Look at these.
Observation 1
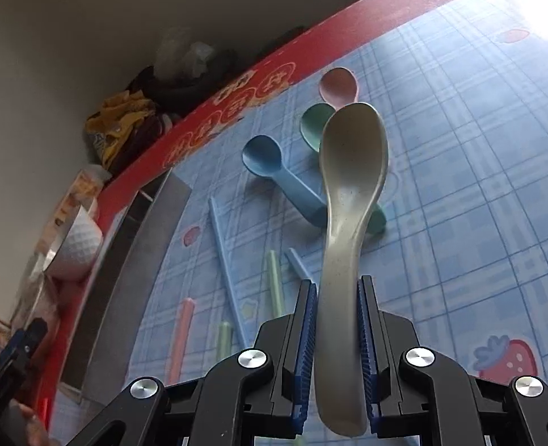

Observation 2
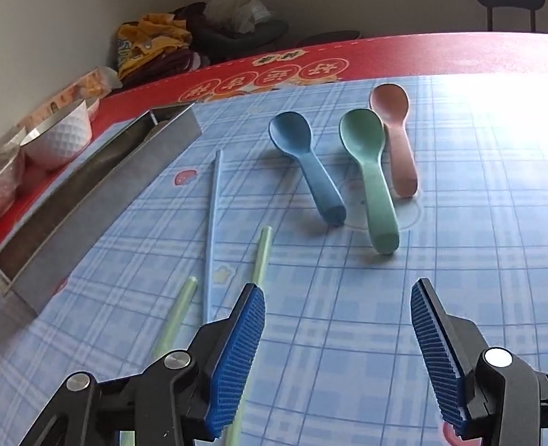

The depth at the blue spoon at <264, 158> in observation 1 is 31.6 centimeters.
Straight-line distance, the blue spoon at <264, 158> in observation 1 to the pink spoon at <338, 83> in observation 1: 9.6 centimeters.
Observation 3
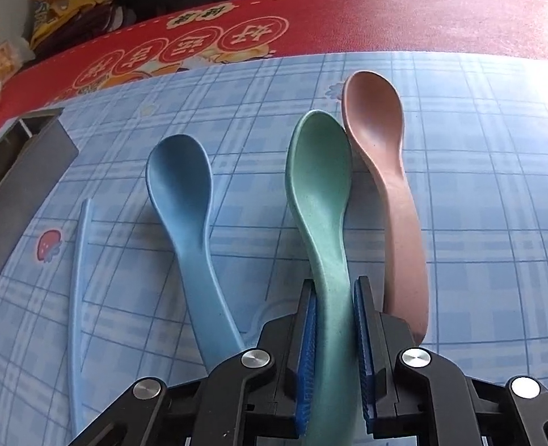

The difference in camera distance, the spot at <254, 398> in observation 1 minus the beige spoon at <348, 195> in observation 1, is -7.0 centimeters.
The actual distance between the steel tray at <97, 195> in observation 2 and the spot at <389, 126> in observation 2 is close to 25.8 centimeters.
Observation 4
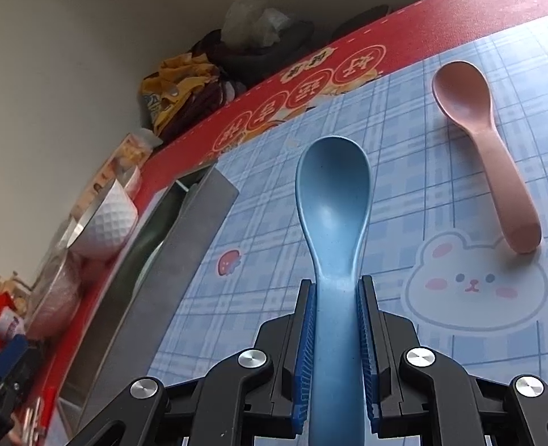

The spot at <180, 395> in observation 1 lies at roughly 7.8 centimeters from the camera.
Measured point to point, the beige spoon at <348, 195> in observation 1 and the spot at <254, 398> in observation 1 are 9.4 centimeters apart.
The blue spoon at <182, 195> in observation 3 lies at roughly 17.4 centimeters from the camera.
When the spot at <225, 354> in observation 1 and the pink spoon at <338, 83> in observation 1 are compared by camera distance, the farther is the pink spoon at <338, 83> in observation 1.
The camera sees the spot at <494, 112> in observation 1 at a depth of 18.0 centimeters.
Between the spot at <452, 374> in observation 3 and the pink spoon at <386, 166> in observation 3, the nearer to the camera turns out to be the spot at <452, 374> in observation 3.
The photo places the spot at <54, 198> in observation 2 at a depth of 32.9 centimeters.
